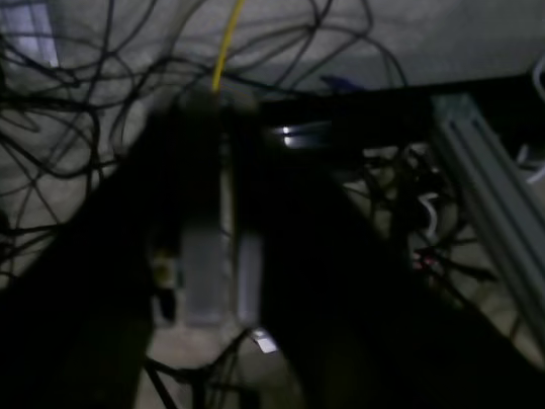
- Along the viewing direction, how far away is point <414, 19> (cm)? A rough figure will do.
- Around 32 centimetres.
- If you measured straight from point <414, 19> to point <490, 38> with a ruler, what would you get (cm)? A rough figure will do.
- Around 5 centimetres.
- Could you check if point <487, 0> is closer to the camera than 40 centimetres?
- Yes.
